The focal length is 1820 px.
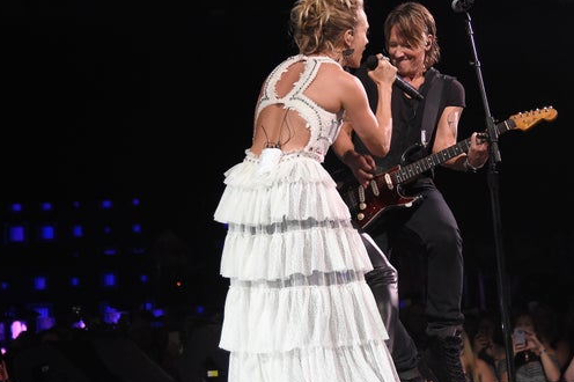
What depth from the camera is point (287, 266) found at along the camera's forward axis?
17.9 ft

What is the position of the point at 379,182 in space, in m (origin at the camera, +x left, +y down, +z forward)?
(-0.35, -0.03, 6.88)

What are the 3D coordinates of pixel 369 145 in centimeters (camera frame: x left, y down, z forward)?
(-27, -15, 598)

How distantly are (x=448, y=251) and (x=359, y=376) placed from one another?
5.06 ft

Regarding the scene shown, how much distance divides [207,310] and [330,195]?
49.8ft

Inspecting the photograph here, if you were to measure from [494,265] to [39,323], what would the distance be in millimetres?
6879

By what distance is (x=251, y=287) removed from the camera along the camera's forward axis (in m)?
5.63

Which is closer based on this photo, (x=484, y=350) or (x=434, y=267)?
(x=434, y=267)

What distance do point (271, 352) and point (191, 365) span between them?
5.41 m

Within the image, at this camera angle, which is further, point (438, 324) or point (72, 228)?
point (72, 228)

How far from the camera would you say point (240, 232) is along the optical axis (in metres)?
5.74

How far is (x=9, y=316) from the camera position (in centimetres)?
2361

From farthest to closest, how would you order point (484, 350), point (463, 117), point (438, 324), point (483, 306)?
point (483, 306), point (463, 117), point (484, 350), point (438, 324)

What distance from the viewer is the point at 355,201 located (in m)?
6.93

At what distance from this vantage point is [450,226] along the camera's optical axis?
6941 mm

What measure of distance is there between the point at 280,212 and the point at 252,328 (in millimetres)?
362

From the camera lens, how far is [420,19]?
24.3 ft

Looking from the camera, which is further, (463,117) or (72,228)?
(72,228)

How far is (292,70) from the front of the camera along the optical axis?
5.90 m

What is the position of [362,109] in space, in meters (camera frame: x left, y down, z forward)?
(-0.24, -0.26, 5.80)

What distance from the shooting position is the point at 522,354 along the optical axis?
1097 centimetres

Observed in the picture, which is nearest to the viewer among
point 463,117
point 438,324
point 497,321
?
point 438,324

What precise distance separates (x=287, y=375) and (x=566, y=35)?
12.9 metres
